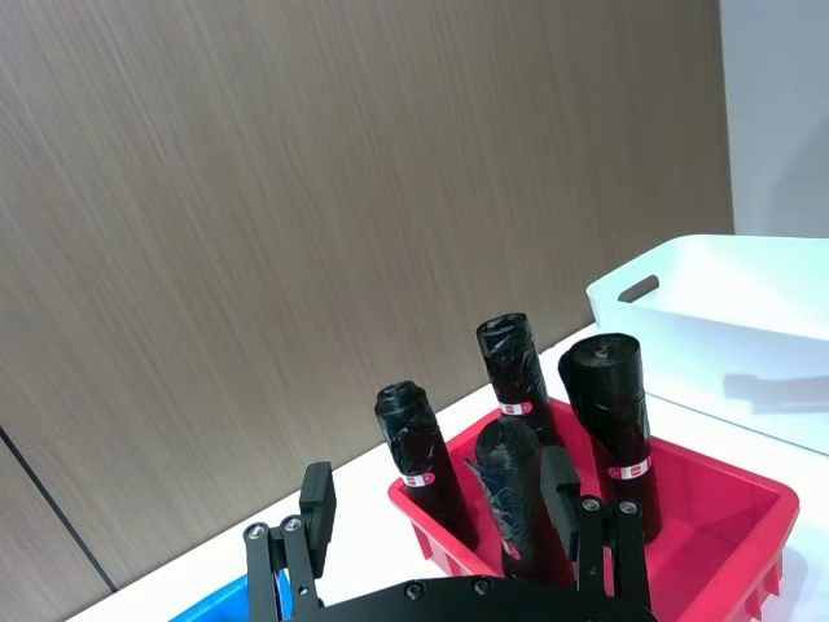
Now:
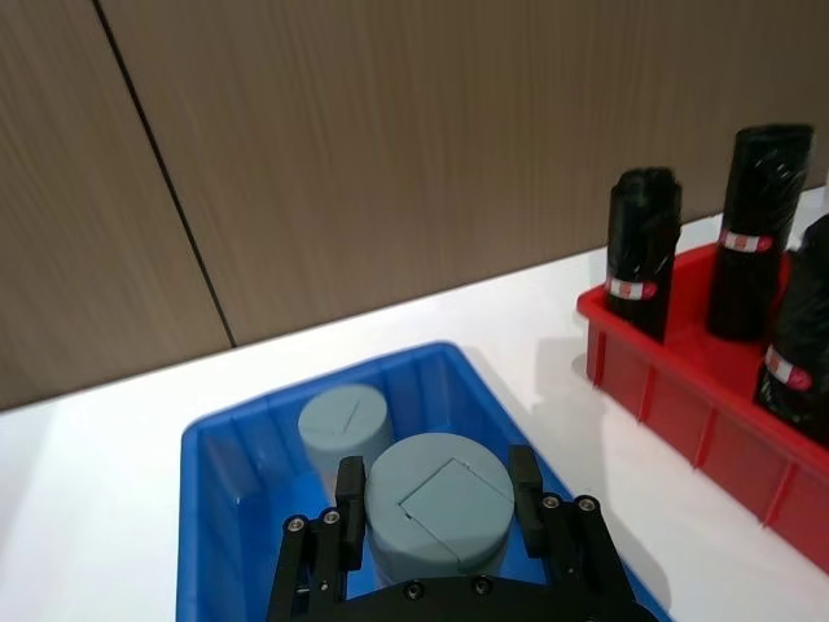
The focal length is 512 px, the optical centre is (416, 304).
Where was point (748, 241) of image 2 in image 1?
[514, 408]
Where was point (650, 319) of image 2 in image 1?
[441, 499]
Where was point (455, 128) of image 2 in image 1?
[283, 349]
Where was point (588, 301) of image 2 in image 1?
[396, 490]
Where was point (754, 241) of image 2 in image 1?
[518, 407]
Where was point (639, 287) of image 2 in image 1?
[419, 477]
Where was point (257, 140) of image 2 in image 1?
[103, 406]
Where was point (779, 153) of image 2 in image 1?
[503, 344]
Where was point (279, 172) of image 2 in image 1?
[129, 426]
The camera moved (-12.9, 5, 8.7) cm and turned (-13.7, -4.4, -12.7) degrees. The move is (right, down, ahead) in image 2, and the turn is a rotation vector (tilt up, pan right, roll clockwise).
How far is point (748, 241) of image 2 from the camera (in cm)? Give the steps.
In image 1: (514, 408)
Lens distortion: small
Corrected for the turn = (514, 408) rotated by (13.7, 4.4, 12.7) degrees = (541, 309)
Shift in x = 541 - 748 = -207 px
Pixels from centre = 541 - 416 = 125 px
Depth = (focal length * move right - pixels from centre * move ahead) / shift = (512 * (-12.9) - 125 * 8.7) / (-207) = (-6604.8 - 1087.5) / (-207) = -7692.3 / (-207) = 37.2 cm
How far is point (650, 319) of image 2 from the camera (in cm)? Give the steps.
In image 1: (441, 499)
Lens distortion: small
Corrected for the turn = (441, 499) rotated by (13.7, 4.4, 12.7) degrees = (450, 374)
Shift in x = 450 - 650 = -200 px
Pixels from centre = 450 - 416 = 34 px
Depth = (focal length * move right - pixels from centre * move ahead) / shift = (512 * (-12.9) - 34 * 8.7) / (-200) = (-6604.8 - 295.8) / (-200) = -6900.6 / (-200) = 34.5 cm
